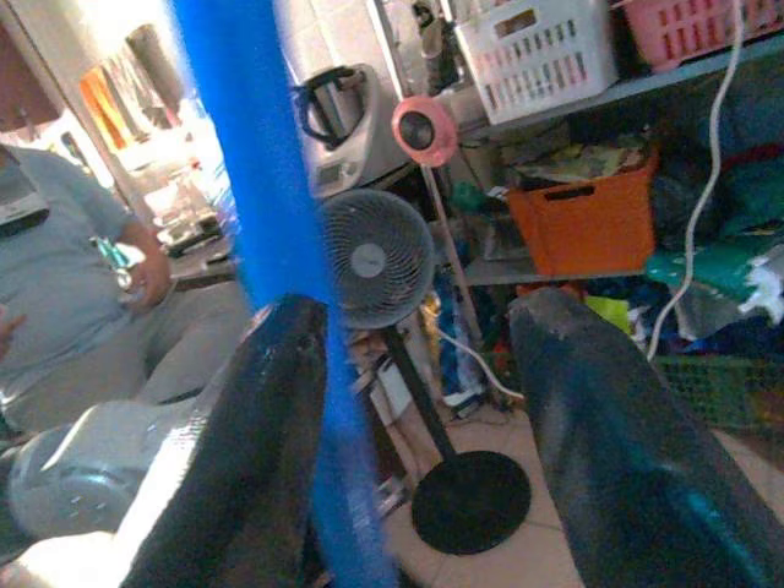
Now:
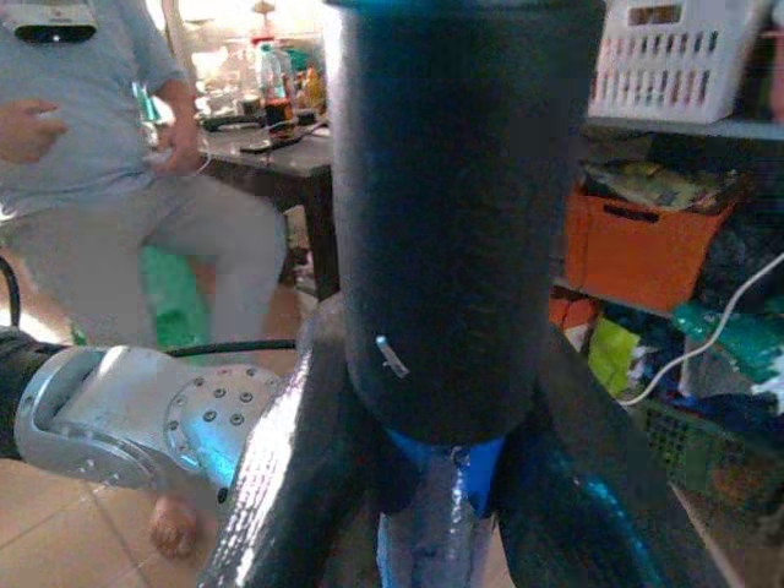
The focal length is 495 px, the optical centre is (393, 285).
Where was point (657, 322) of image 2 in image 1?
[637, 282]
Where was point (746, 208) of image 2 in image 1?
[670, 153]
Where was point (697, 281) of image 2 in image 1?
[654, 231]
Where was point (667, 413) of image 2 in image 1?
[681, 363]
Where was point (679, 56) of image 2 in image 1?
[550, 49]
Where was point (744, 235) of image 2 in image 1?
[677, 177]
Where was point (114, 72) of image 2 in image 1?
[74, 238]
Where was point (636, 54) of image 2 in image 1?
[514, 59]
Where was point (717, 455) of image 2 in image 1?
[745, 384]
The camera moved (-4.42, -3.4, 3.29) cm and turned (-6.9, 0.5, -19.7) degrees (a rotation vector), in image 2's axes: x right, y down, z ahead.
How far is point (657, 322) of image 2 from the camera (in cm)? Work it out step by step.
Same point in image 1: (637, 282)
Lens distortion: small
With the camera's turn undone = (637, 282) rotated by (6.9, -0.5, 19.7) degrees = (628, 305)
Disparity in x = 628 - 657 = -29 px
Pixels from centre = 628 - 393 = 235 px
Depth = (focal length * move right - pixels from centre * move ahead) / disparity = (495 * (-4.42) - 235 * 3.29) / (-29) = (-2187.9 - 773.15) / (-29) = -2961.05 / (-29) = 102.1 cm
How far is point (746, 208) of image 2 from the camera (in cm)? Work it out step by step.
Same point in image 1: (670, 153)
Lens distortion: small
With the camera's turn undone = (670, 153) rotated by (6.9, -0.5, 19.7) degrees = (711, 194)
Disparity in x = 711 - 746 = -35 px
Pixels from centre = 711 - 393 = 318 px
Depth = (focal length * move right - pixels from centre * move ahead) / disparity = (495 * (-4.42) - 318 * 3.29) / (-35) = (-2187.9 - 1046.22) / (-35) = -3234.12 / (-35) = 92.4 cm
